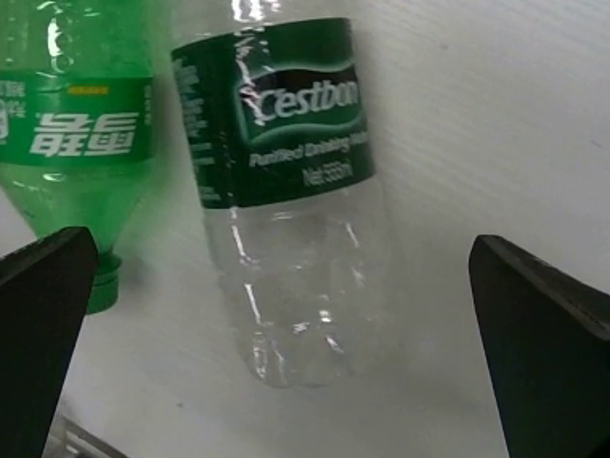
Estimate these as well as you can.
Prompt: how far is it the green bottle near <65, 129> to the dark-green-label bottle near <276, 156>
Measure in m. Leave out the unit.
Response: 0.077

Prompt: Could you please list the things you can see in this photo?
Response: I can see a clear water bottle with a dark green label, a green plastic bottle, two dark gripper fingers and a pale surface.

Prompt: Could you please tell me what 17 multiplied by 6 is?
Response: It is 102.

Prompt: In this image, which is closer: point <130, 140> or the dark-green-label bottle near <276, 156>?
Response: dark-green-label bottle near <276, 156>

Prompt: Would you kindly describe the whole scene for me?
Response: A clear Cestbon water bottle lies on a pale surface, between two dark gripper fingers at the sides of the view. To its left is a green plastic bottle with white Chinese characters on its label and its green cap pointing towards the bottom of the photo.

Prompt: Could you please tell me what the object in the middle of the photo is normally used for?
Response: It is normally used for holding drinking water.

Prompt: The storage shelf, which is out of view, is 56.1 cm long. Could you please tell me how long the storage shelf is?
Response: 56.1 cm

Prompt: In this picture, how far from the camera is the green bottle near <65, 129> (m)? Leave out the unit.
Response: 0.214

